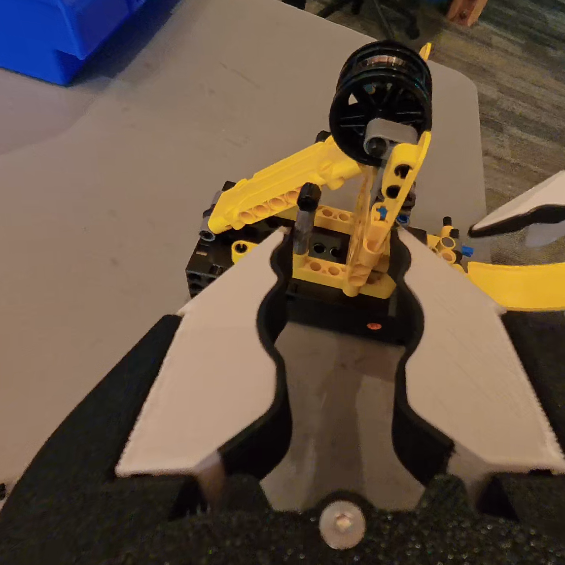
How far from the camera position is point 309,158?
5.66 inches

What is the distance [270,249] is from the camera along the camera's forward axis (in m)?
0.120

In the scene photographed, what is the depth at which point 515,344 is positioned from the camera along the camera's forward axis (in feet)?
0.257

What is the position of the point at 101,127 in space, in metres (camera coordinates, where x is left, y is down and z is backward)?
(0.099, -0.088, -0.241)

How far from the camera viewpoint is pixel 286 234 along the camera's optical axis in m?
0.127

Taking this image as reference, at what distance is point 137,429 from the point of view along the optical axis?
0.240ft

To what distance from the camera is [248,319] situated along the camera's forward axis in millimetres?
94

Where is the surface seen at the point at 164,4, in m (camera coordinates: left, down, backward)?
(0.088, -0.216, -0.320)

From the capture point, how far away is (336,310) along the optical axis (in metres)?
0.173

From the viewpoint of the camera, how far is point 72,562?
5.8cm

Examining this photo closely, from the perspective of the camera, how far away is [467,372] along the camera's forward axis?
0.244ft

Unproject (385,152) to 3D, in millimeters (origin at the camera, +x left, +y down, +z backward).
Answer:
(-31, -39, -113)

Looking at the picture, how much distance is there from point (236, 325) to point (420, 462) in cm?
4.8
